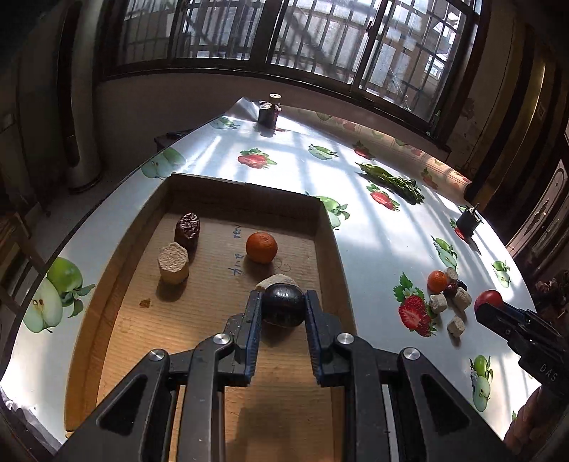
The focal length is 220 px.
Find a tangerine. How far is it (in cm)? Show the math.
Position in the image: (261, 247)
Endpoints: (246, 243), (277, 251)
Size in pixels = √((277 - 246)² + (251 - 243)²) = 32 px
Actual size ≈ 3.0 cm
Depth = focal length · actual size / size in pixels = 220 · 3.0 / 32 = 20.6 cm
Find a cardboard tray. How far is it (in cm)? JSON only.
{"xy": [283, 417], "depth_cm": 12.1}
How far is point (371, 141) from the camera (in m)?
0.584
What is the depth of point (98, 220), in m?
0.177
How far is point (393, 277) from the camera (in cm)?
25.1
